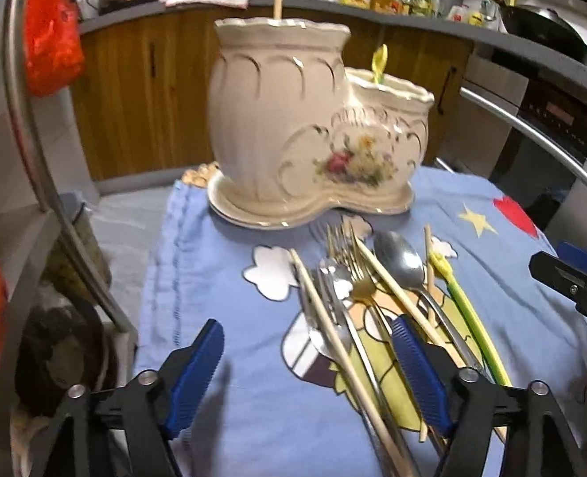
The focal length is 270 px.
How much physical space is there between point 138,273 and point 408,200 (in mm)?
827

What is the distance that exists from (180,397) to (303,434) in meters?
0.08

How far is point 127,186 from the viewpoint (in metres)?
1.05

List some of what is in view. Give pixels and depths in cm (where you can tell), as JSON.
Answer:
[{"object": "curved steel rail", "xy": [28, 135]}, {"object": "blue cloth", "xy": [263, 446], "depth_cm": 10.4}, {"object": "yellow utensil", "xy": [379, 62], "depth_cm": 19.9}, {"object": "cream ceramic utensil holder", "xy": [308, 135], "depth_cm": 15.1}]

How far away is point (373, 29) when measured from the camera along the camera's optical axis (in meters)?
0.79

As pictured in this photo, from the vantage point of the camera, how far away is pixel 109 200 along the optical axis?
3.370 feet

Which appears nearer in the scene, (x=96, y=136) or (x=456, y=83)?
(x=456, y=83)

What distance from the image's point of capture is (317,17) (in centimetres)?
73.8

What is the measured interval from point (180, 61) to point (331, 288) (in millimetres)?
973

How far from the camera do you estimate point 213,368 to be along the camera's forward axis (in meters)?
0.10

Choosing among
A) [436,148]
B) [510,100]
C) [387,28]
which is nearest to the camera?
[510,100]

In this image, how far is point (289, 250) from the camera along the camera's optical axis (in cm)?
19.9

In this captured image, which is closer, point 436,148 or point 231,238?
point 231,238

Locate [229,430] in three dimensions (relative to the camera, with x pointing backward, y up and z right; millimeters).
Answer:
(-108, -94, -33)

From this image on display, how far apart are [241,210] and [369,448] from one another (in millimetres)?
174

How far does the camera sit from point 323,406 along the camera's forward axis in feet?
0.40

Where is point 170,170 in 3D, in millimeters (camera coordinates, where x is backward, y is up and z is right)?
(-1059, 294, -527)

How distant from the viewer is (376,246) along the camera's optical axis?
0.20 m
